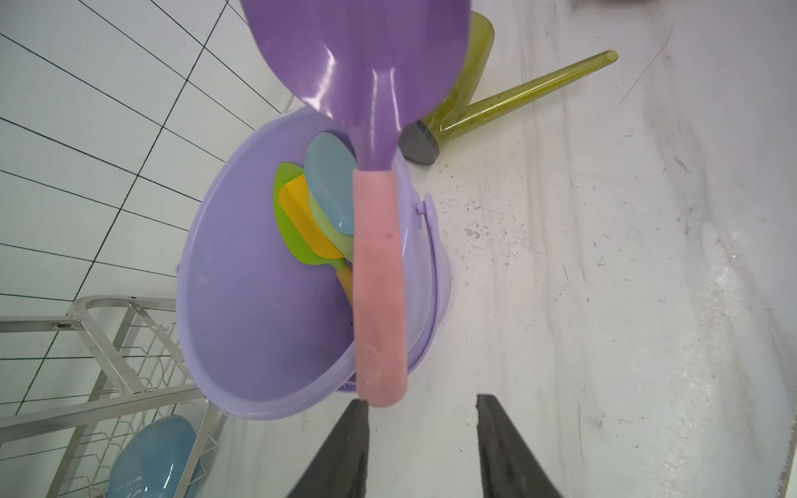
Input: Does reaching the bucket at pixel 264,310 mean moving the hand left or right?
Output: Left
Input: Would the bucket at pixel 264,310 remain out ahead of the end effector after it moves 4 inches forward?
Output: Yes
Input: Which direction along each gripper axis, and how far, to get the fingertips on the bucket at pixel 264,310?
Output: 5.2 inches to the left; 2.7 inches down; 5.4 inches forward
